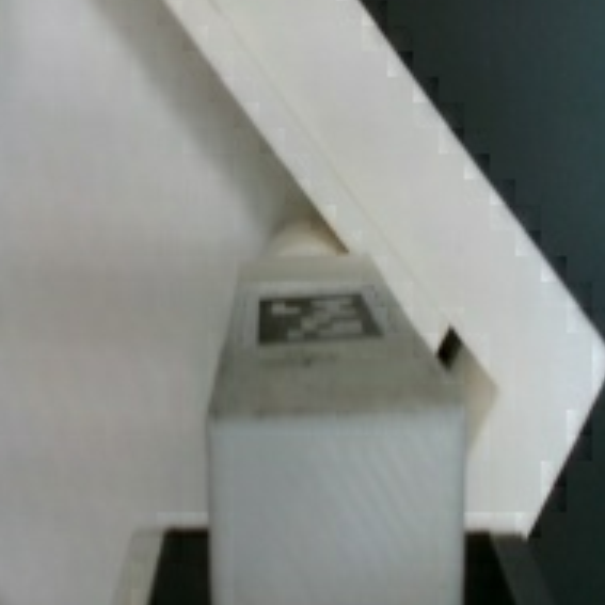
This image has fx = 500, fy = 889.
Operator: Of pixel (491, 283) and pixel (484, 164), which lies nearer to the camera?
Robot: Pixel (491, 283).
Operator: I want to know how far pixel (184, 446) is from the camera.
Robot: 15.5 centimeters.
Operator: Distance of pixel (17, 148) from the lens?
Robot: 14.5 centimeters.
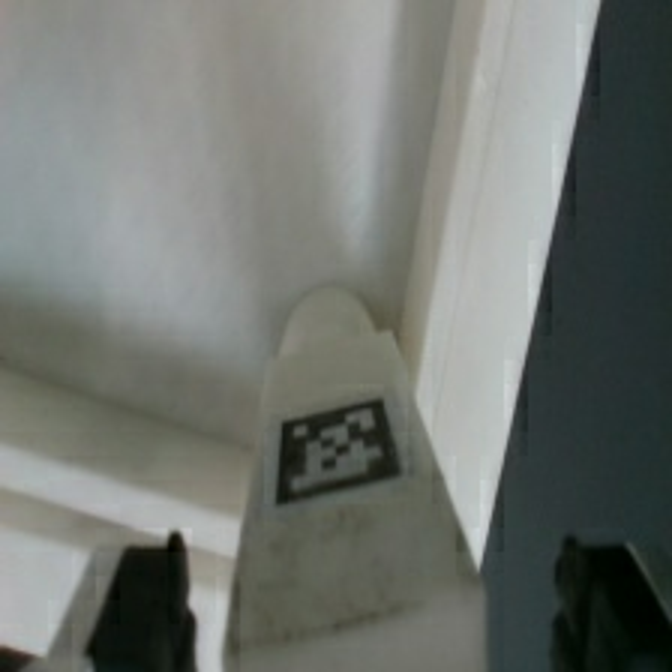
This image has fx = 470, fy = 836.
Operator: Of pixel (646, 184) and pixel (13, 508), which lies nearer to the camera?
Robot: Pixel (13, 508).
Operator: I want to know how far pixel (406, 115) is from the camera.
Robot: 13.8 centimeters.
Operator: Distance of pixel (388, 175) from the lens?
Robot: 14.0 centimeters.
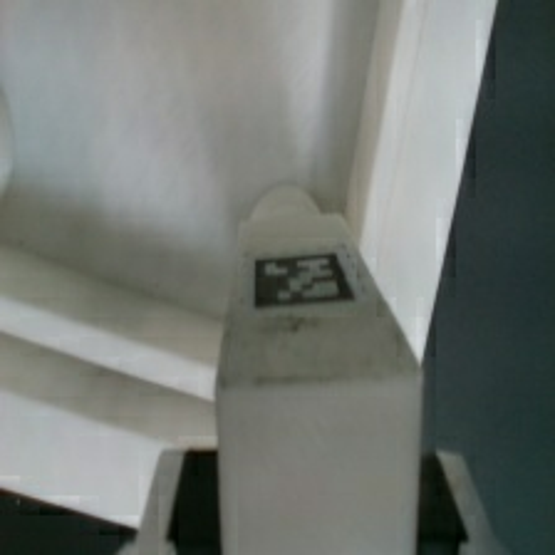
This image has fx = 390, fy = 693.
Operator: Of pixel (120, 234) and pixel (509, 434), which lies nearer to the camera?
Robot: Pixel (120, 234).
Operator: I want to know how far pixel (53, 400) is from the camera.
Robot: 12.8 centimeters.
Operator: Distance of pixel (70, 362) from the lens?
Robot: 13.4 centimeters.
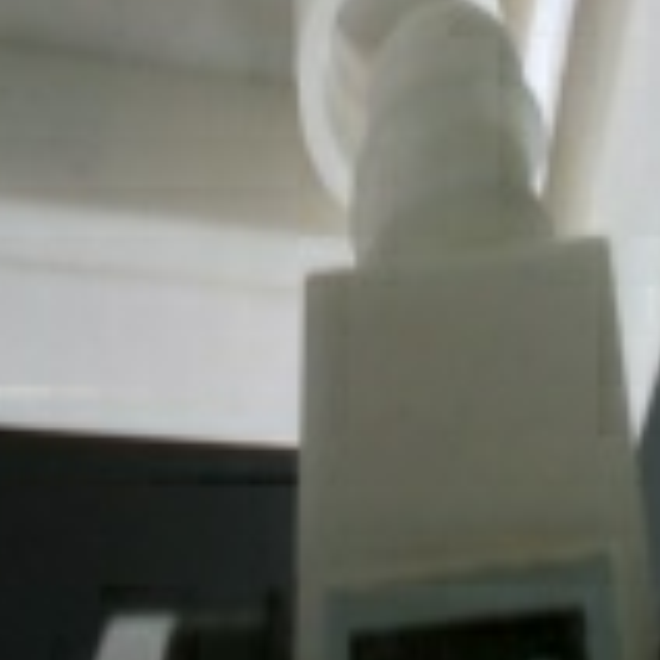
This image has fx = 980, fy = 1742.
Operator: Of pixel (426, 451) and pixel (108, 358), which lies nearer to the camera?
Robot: Pixel (426, 451).
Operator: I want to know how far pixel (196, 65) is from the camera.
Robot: 17.8 centimeters.
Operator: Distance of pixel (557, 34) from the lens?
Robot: 15.6 centimeters.
